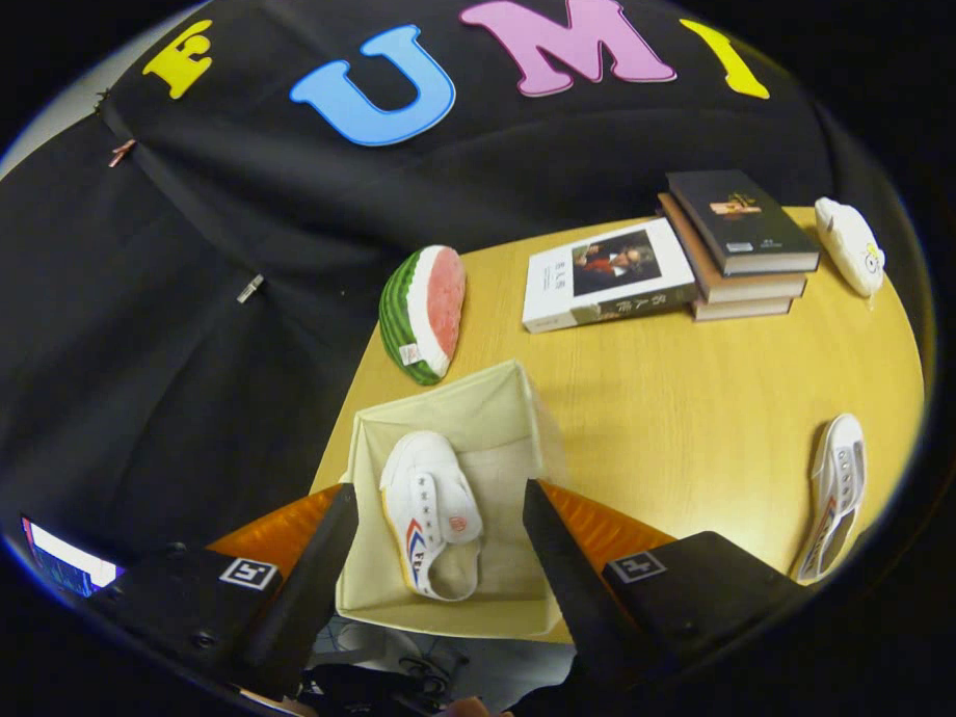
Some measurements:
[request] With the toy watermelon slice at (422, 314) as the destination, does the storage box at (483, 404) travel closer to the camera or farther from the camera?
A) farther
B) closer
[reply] A
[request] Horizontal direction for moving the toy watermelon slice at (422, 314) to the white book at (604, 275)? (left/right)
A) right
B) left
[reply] A
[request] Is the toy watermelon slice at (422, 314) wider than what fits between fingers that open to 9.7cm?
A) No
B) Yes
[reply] B
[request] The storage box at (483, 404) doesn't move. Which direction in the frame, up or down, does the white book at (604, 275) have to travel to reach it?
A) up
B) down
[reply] B
